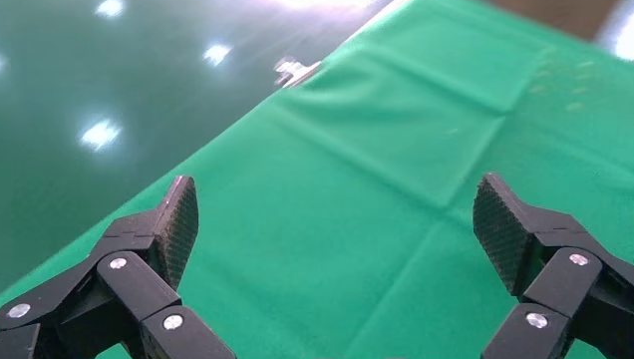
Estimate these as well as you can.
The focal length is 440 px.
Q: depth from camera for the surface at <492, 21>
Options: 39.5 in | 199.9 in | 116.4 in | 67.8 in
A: 39.5 in
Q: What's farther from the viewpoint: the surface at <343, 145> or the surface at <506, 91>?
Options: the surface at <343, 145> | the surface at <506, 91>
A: the surface at <506, 91>
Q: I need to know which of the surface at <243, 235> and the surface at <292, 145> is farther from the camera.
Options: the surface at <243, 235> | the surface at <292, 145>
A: the surface at <292, 145>
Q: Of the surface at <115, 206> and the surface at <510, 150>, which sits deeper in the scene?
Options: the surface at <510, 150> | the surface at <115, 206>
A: the surface at <510, 150>
